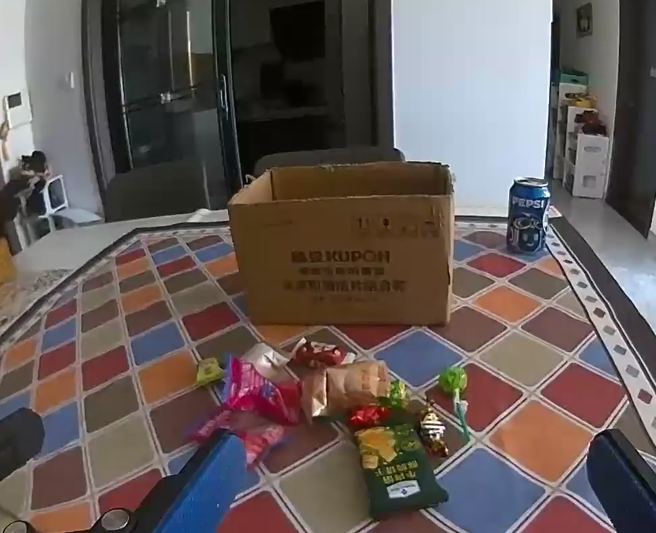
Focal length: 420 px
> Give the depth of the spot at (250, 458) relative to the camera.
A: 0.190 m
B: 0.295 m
B
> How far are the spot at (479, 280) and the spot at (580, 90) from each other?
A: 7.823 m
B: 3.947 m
B
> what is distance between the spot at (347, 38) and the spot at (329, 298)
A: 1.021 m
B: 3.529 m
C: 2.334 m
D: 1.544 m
D
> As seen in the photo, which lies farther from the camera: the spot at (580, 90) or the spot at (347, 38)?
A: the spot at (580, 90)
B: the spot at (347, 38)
A
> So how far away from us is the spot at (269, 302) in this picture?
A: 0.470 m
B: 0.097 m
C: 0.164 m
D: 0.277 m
A
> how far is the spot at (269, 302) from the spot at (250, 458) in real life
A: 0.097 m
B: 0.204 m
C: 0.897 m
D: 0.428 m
B
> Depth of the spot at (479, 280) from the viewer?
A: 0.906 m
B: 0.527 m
B
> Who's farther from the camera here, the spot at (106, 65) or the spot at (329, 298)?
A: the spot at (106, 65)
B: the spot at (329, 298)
A
